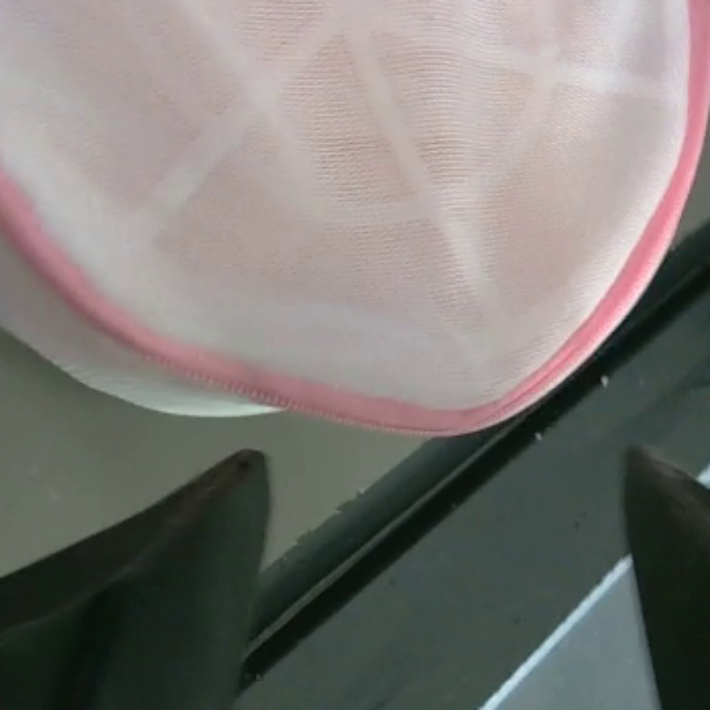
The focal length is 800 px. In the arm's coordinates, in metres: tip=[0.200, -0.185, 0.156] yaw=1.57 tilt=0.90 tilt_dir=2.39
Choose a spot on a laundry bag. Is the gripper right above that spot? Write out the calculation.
Laundry bag: pixel (320, 145)
Where the gripper would land: (157, 339)
Gap right in the image: about -0.011 m (as if seen from straight overhead; perspective puts the point's pixel right of the landing spot)
Gap up in the image: about 0.059 m
Image right, in the arm's axes = (cos(yaw), sin(yaw)) = (cos(1.57), sin(1.57)) = (0.001, 1.000)
Image up, in the arm's axes = (-sin(yaw), cos(yaw)) = (-1.000, 0.001)
Move = gap right * image right + gap up * image up = -0.011 * (0.001, 1.000) + 0.059 * (-1.000, 0.001) = (-0.059, -0.011) m
Target = tip + move = (0.200, -0.185) + (-0.059, -0.011) = (0.141, -0.196) m
Length of the move = sqrt((-0.059)^2 + (-0.011)^2) = 0.060 m
Lined up (within 0.02 m)? 0.060 >= 0.02, so no
